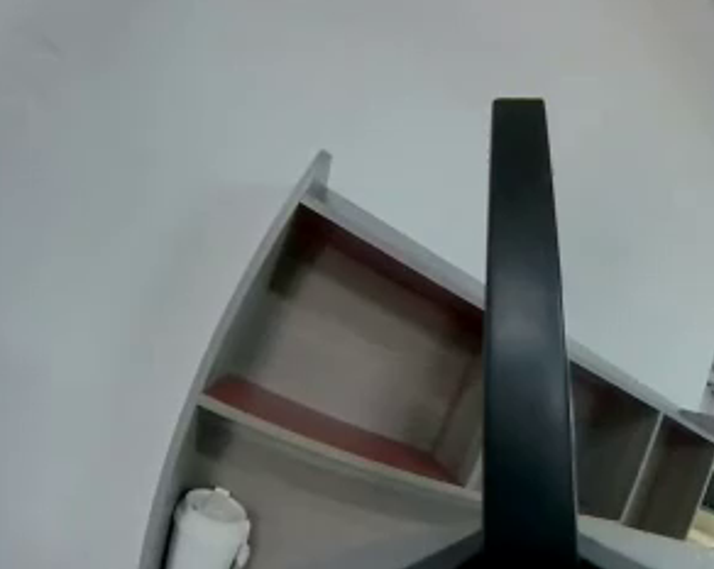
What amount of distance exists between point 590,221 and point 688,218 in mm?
357

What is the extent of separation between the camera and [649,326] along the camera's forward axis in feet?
1.981

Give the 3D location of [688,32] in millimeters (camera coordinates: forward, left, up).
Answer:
(725, -884, 846)

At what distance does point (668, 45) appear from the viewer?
0.697 metres

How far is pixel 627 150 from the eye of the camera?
633 mm

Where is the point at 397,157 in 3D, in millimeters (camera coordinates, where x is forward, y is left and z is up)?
(560, -52, 190)

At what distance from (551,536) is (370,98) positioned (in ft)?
1.989

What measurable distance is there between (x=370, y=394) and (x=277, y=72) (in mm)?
478

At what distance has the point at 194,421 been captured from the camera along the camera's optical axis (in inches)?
15.13

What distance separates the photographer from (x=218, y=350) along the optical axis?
37.3cm

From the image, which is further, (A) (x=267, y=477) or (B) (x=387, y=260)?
(A) (x=267, y=477)

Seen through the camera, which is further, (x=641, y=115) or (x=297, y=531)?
(x=641, y=115)

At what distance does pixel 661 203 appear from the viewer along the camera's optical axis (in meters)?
0.639

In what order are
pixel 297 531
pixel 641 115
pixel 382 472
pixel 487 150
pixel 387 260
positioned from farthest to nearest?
pixel 641 115, pixel 487 150, pixel 297 531, pixel 387 260, pixel 382 472

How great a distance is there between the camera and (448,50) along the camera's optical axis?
0.589 m

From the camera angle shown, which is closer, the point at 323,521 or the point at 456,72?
the point at 323,521

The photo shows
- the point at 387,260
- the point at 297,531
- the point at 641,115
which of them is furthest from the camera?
the point at 641,115

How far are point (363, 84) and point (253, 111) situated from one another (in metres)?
0.163

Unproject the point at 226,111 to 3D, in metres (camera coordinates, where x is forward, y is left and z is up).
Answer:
(0.534, 0.191, 0.236)

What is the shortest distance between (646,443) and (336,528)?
0.516m

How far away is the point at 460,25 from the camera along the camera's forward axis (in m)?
0.597

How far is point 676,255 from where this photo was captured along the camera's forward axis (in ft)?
2.078

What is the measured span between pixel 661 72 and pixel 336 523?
1.220 meters
